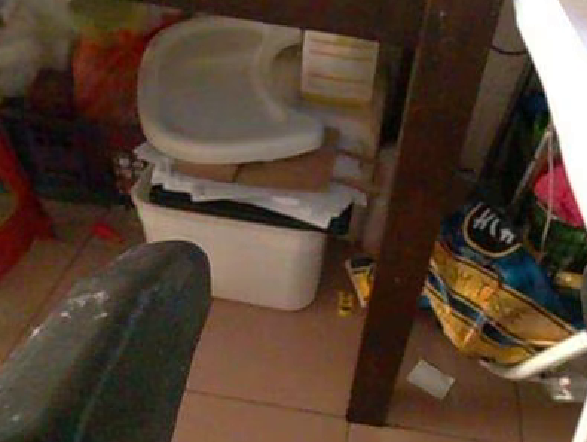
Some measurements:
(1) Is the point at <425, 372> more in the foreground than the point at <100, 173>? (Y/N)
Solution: Y.
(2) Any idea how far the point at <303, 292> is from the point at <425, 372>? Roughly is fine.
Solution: Roughly 24 cm.
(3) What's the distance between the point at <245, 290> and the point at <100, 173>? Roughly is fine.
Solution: Roughly 40 cm.
